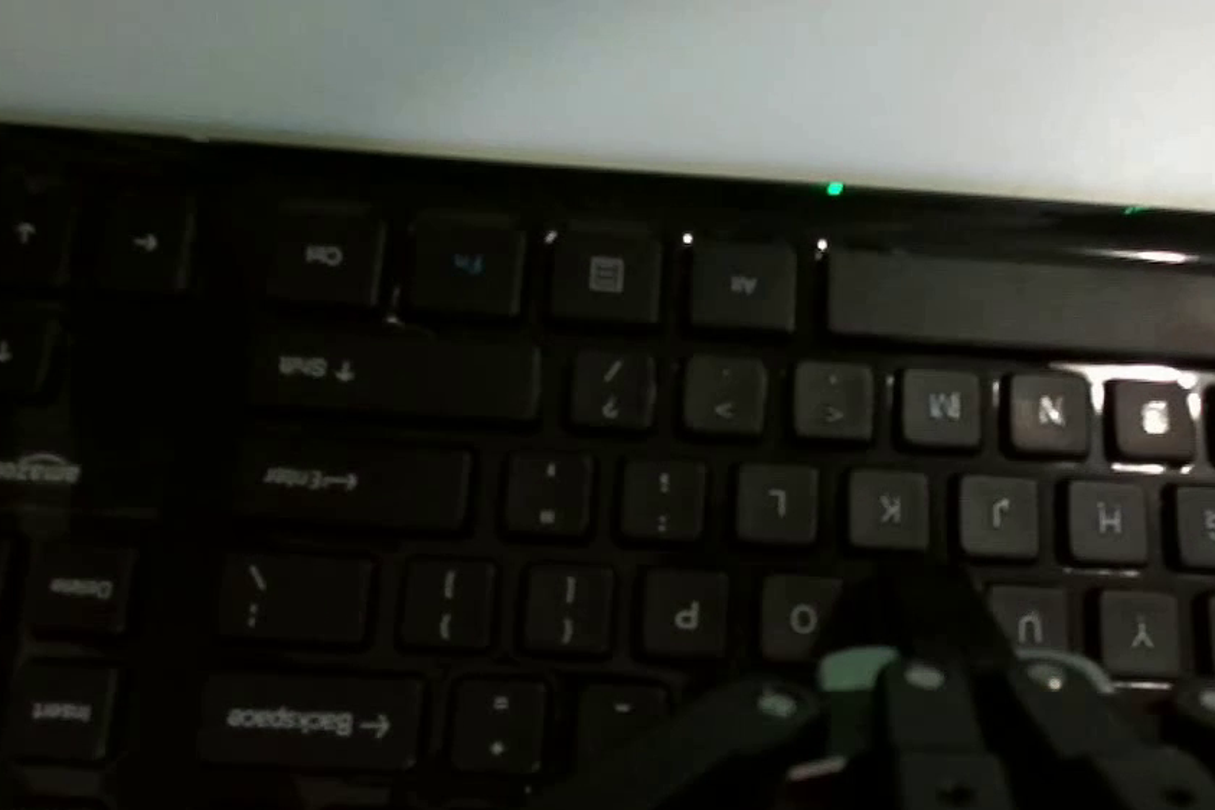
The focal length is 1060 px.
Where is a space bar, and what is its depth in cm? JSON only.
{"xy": [1026, 307], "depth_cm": 18.8}
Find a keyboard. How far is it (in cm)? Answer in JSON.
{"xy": [342, 463], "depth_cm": 17.2}
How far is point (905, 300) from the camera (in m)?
0.186
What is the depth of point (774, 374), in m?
0.183
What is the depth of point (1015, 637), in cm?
17.4
